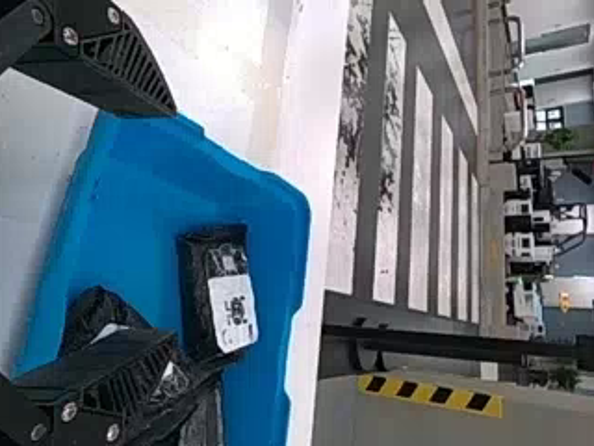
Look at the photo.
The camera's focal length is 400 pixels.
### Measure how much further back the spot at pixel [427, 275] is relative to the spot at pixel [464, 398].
The spot at pixel [427, 275] sits 1.68 m further back.

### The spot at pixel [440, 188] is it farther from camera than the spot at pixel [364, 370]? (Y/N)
Y

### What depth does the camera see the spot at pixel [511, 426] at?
1.89 m.

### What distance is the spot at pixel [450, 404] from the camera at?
I'd say 2.06 m.

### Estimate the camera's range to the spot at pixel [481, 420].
Estimated at 1.96 m.

